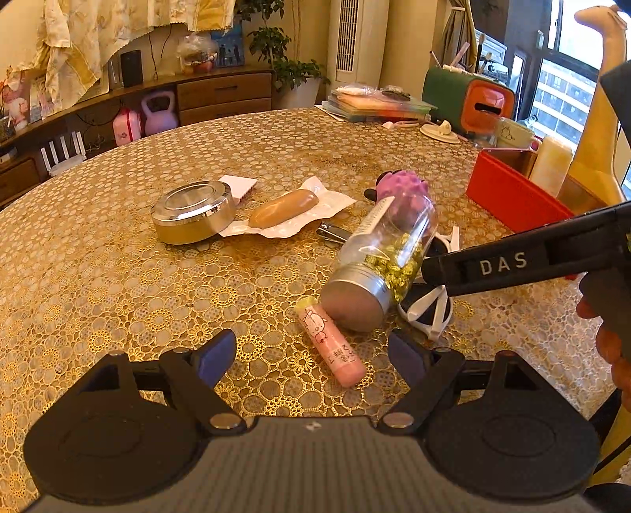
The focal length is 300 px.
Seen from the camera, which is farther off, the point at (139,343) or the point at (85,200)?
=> the point at (85,200)
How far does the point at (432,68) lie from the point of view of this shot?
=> 507 millimetres
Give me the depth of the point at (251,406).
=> 140 millimetres
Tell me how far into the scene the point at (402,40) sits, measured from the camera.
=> 1333 millimetres
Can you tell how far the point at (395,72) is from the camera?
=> 1479 millimetres
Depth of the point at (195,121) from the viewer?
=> 1272 millimetres
